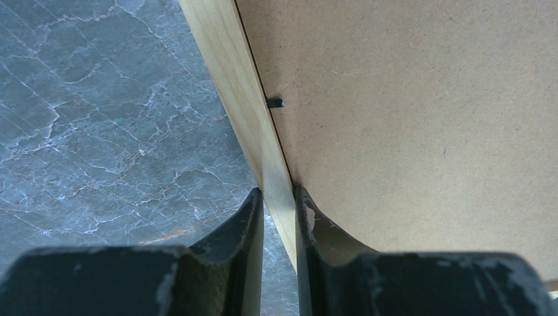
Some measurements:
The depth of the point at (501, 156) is 14.5 centimeters.
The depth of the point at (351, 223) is 17.7 centimeters.
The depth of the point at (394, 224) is 17.8 centimeters.
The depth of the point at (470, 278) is 3.1 centimeters.
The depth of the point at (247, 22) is 10.2 centimeters.
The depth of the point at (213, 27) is 9.9 centimeters.
